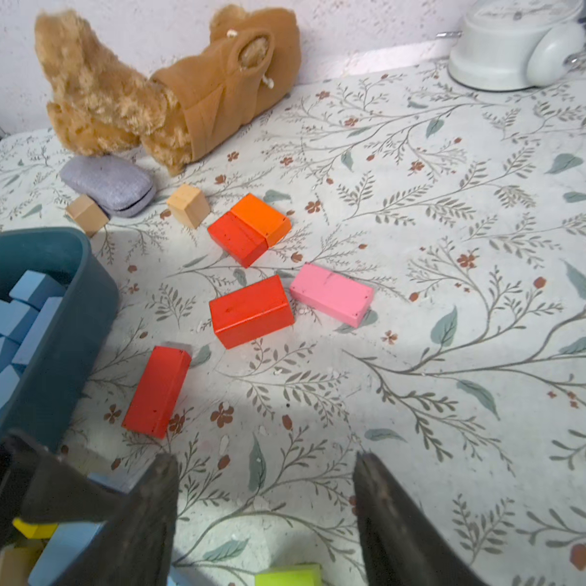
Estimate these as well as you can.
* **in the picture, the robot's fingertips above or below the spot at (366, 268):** below
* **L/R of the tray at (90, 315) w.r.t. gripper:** left
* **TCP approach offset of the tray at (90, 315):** 169 mm
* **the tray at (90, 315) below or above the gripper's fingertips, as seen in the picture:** above
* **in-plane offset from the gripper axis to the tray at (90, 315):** left 148 mm, down 53 mm
